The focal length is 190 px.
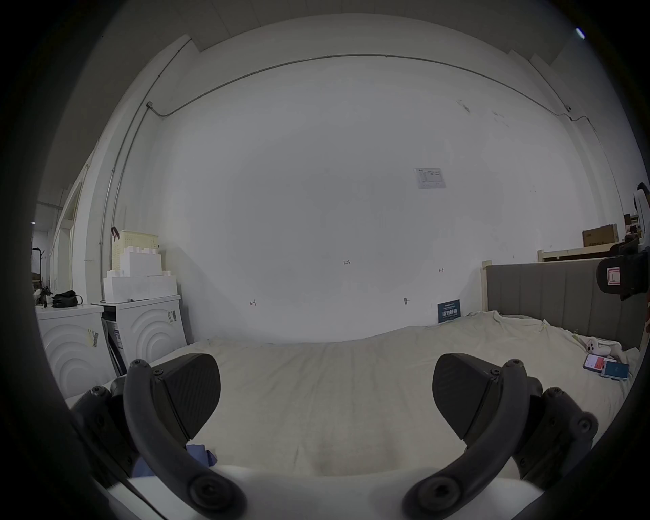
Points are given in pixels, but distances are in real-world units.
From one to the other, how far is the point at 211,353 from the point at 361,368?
831mm

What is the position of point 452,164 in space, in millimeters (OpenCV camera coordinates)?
(941, -714, 1109)

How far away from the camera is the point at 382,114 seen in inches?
46.41

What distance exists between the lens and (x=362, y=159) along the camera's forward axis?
1.179 meters

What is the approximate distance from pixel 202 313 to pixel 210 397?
4.961 ft

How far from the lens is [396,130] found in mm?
1162

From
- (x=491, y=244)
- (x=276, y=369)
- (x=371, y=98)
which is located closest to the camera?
(x=276, y=369)

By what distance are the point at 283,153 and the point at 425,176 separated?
1.029m

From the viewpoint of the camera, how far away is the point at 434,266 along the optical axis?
1.102 meters

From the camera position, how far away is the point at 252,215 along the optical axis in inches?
48.65

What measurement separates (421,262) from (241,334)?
130.1cm

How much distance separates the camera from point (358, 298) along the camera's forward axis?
1136mm

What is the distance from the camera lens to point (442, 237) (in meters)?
1.104

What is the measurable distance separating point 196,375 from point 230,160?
5.423ft

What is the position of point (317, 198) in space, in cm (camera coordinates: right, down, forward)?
(-5.3, -40.1, 119.6)

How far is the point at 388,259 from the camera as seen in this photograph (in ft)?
3.721

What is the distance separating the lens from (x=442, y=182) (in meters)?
1.116

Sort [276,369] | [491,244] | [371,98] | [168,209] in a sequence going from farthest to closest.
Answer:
[168,209]
[371,98]
[491,244]
[276,369]

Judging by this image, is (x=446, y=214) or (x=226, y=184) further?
(x=226, y=184)

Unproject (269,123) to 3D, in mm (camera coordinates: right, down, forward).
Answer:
(-461, -1129, 1277)

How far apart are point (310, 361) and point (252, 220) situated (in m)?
0.960

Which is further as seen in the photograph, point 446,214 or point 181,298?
point 181,298
